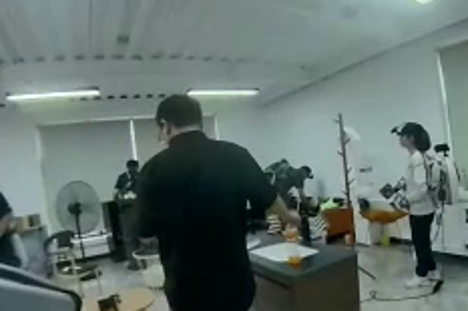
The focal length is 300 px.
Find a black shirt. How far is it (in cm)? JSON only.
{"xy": [199, 217], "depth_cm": 108.8}
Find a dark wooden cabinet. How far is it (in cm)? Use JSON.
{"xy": [314, 291], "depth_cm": 148.4}
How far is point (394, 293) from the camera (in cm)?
262.7
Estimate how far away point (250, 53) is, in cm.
397.5
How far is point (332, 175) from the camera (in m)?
5.17
